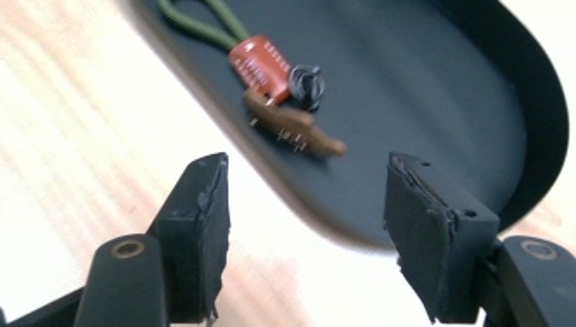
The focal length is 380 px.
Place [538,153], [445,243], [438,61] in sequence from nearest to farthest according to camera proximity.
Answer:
1. [445,243]
2. [538,153]
3. [438,61]

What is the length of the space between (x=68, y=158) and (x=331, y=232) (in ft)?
0.477

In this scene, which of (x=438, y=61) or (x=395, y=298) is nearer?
(x=395, y=298)

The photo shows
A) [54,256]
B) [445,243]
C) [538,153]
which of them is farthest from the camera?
[538,153]

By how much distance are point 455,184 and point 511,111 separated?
17.1 centimetres

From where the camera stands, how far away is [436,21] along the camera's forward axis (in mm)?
238

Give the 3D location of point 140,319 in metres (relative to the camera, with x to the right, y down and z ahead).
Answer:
(-0.021, 0.022, 0.052)

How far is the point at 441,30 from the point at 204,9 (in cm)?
14.8

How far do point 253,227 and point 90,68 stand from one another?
0.132 meters

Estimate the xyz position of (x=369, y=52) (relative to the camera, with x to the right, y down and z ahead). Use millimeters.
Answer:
(49, -67, 228)

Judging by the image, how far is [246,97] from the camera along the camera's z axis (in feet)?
0.687

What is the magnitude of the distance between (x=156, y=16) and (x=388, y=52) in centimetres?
14.2

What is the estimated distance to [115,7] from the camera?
22.5 centimetres

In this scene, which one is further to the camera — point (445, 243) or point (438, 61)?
point (438, 61)

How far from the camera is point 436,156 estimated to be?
0.212 meters

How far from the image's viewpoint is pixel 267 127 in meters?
0.209

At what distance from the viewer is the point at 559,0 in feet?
0.821

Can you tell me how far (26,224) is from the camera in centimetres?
18.6

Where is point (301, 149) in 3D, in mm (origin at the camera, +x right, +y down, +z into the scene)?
(7, -8, 207)

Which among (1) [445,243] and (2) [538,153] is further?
(2) [538,153]

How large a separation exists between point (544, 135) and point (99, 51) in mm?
255

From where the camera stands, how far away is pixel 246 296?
18.5cm

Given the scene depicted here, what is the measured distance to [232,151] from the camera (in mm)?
205
